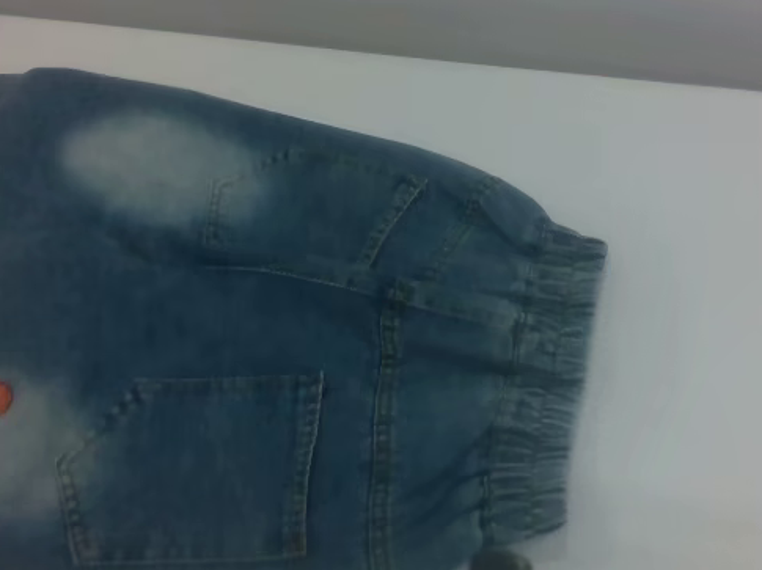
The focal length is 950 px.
In this image, is the back pocket @ <192, 475> narrower than 10 in?

Yes.

Let me know the depth of the back pocket @ <192, 475>. Use inches. Round it. Use a full sentence.

From where the picture was taken, the back pocket @ <192, 475> is about 20 in away.

